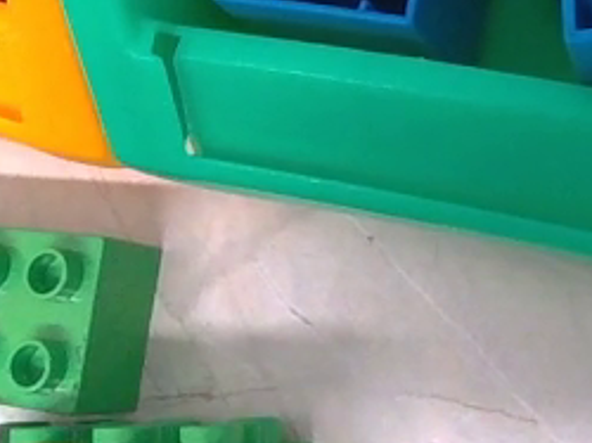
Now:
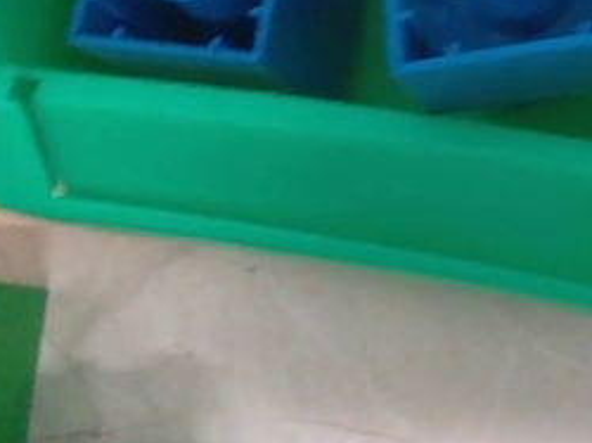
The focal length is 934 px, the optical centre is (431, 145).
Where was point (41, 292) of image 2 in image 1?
[156, 252]
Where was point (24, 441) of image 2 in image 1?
[135, 402]
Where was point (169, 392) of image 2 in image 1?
[283, 357]
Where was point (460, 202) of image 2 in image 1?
out of view
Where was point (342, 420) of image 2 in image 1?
[460, 395]
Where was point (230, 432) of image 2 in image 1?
[345, 401]
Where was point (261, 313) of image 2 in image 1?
[379, 283]
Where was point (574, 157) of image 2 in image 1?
out of view
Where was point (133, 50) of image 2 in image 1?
[278, 9]
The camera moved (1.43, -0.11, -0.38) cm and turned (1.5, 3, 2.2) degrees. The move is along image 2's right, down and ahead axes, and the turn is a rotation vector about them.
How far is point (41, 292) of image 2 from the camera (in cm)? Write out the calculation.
In image 1: (156, 252)
Lens distortion: small
Corrected for the turn = (156, 252) rotated by (-1.5, -3, -2.2) degrees = (106, 291)
Shift in x = 106 - 41 = 65 px
Pixels from centre = 106 - 431 = -325 px
Depth = (focal length * move right - pixels from centre * move ahead) / shift = (934 * 1.43 - (-325) * (-0.38)) / 65 = (1335.62 - 123.5) / 65 = 1212.12 / 65 = 18.6 cm
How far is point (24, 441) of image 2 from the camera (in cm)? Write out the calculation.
In image 1: (135, 402)
Lens distortion: small
Corrected for the turn = (135, 402) rotated by (-1.5, -3, -2.2) degrees = (89, 446)
Shift in x = 89 - 24 = 65 px
Pixels from centre = 89 - 431 = -342 px
Depth = (focal length * move right - pixels from centre * move ahead) / shift = (934 * 1.43 - (-342) * (-0.38)) / 65 = (1335.62 - 129.96) / 65 = 1205.66 / 65 = 18.5 cm
